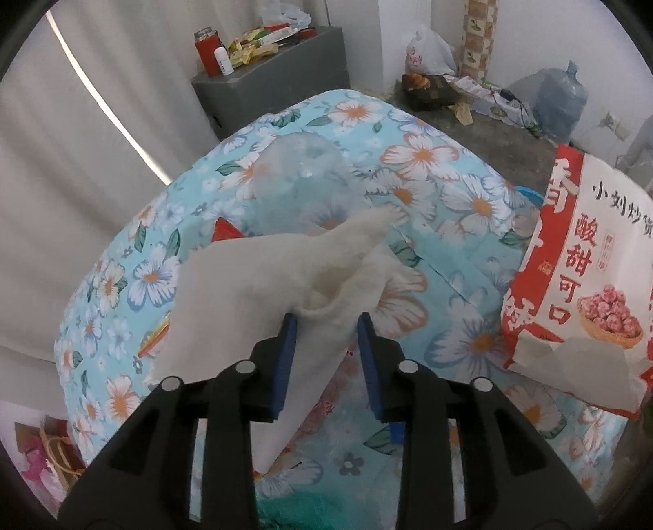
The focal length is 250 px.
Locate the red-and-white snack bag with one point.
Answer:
(588, 277)

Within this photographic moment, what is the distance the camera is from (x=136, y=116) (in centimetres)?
50.6

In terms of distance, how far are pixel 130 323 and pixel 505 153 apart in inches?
47.98

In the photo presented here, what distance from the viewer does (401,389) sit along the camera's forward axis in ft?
0.221

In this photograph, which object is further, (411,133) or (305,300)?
(411,133)

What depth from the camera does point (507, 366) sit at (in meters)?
0.120

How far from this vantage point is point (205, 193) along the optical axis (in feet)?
0.732

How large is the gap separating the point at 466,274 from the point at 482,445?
137mm

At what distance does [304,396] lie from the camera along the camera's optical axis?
120 millimetres

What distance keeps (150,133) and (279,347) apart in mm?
864

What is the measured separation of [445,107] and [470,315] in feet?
3.872

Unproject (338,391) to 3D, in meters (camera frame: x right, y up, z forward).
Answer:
(0.006, -0.081, 0.139)

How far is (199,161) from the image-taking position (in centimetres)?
25.5

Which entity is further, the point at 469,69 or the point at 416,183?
the point at 469,69

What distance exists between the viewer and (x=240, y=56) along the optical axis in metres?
0.572

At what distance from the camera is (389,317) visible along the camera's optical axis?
154 millimetres

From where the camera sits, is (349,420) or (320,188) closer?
(349,420)

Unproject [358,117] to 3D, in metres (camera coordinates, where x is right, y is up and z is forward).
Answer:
(0.035, 0.162, 0.253)

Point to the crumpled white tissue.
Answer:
[261,294]
